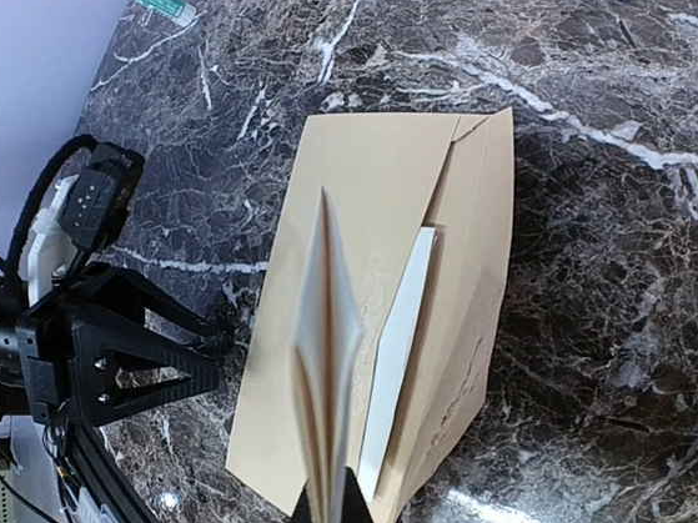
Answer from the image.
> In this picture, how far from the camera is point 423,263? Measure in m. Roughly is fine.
0.18
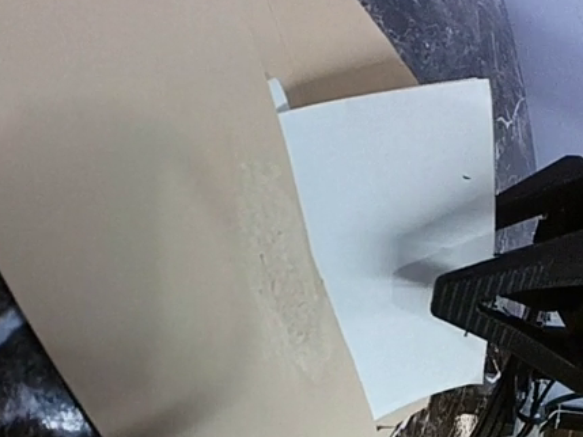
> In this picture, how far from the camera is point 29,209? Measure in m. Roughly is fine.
0.08
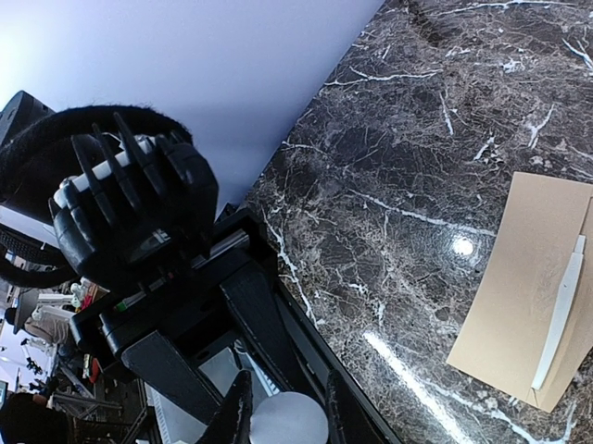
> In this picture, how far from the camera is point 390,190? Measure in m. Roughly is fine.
0.42
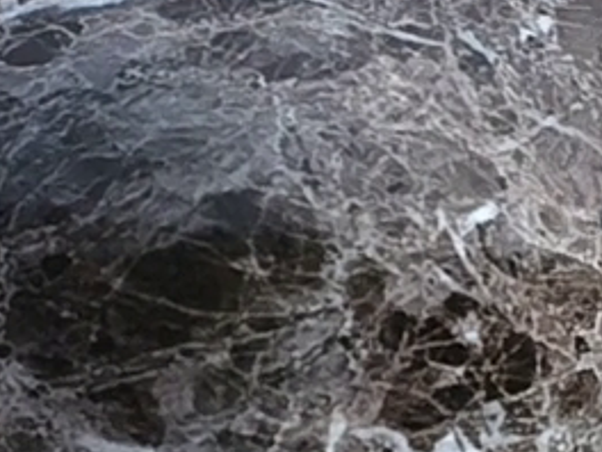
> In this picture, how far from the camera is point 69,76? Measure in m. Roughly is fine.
0.17
